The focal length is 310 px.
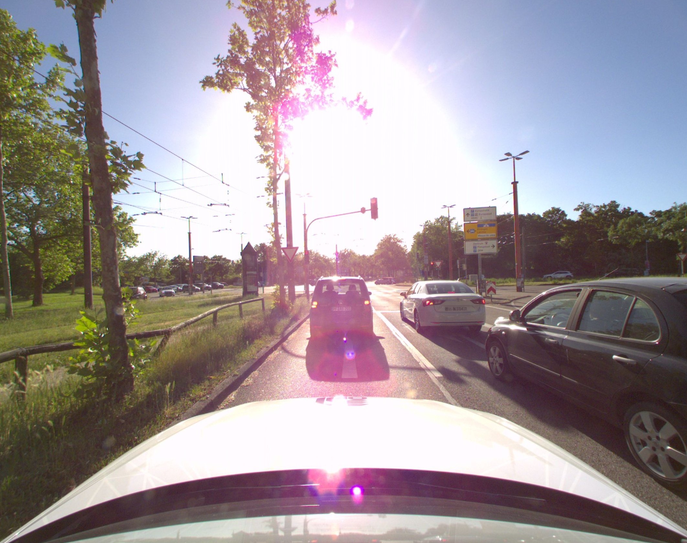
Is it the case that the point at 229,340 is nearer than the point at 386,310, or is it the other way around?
the point at 229,340

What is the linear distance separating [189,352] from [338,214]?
534 inches

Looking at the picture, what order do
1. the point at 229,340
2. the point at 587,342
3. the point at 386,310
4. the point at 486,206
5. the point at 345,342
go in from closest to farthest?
the point at 587,342 → the point at 229,340 → the point at 345,342 → the point at 386,310 → the point at 486,206

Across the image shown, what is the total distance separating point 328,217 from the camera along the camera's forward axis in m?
18.0

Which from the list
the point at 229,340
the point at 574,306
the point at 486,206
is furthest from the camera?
the point at 486,206

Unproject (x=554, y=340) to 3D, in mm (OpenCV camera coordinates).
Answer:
(2309, 756, 3491)

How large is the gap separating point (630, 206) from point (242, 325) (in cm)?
7536

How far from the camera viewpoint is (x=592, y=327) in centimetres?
330

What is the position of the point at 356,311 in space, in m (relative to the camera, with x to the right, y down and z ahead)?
(0.32, 1.02, 8.03)

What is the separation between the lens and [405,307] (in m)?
10.8

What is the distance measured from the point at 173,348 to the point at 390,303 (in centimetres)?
1559

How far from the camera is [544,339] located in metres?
3.65

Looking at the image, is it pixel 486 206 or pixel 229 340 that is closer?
pixel 229 340

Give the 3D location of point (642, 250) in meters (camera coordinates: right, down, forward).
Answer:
(54.17, -3.76, 58.35)

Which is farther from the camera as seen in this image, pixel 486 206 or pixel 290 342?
pixel 486 206

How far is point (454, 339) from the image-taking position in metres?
7.77

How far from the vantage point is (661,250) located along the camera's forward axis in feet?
185

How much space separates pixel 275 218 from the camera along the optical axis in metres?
12.5

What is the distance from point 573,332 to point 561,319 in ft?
1.85

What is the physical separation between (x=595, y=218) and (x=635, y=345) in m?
75.8

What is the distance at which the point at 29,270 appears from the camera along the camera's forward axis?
30445 millimetres

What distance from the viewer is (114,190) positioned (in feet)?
12.3

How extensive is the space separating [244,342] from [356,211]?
12412 millimetres
